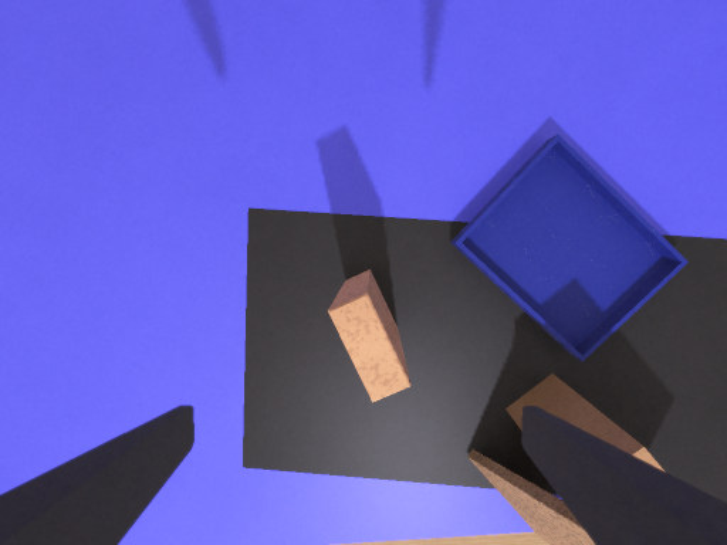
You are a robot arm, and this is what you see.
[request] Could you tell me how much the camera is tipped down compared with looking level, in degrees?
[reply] 83 degrees
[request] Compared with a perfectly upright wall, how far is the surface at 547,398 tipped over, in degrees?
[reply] 0 degrees
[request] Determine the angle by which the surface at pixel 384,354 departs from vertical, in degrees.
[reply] 89 degrees
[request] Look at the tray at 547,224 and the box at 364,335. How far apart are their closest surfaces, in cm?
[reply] 5.9 cm
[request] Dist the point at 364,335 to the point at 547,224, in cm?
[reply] 16.1 cm
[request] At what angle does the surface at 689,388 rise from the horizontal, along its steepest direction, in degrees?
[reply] 0 degrees
